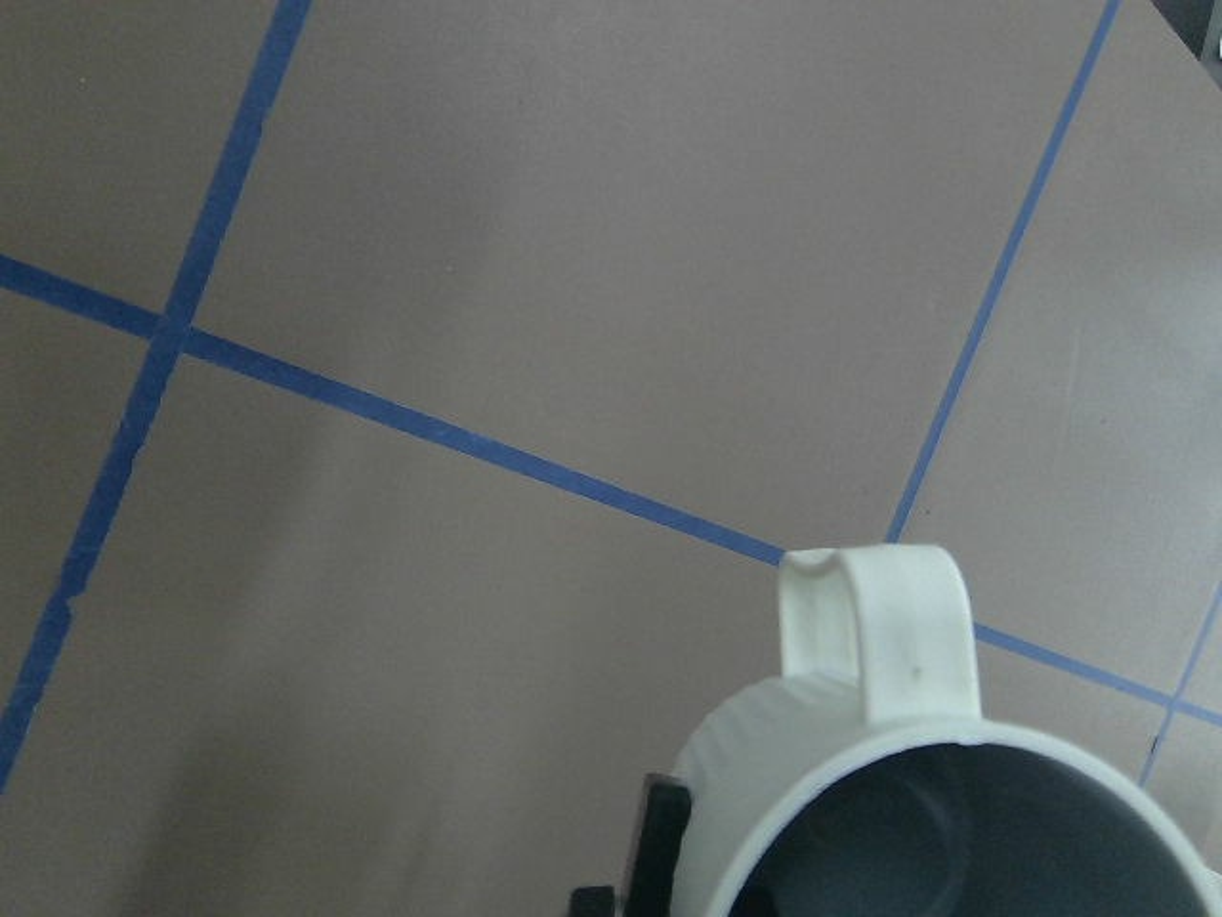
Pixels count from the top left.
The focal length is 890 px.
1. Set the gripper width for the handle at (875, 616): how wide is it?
3.0 cm
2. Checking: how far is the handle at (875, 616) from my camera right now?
15.4 cm
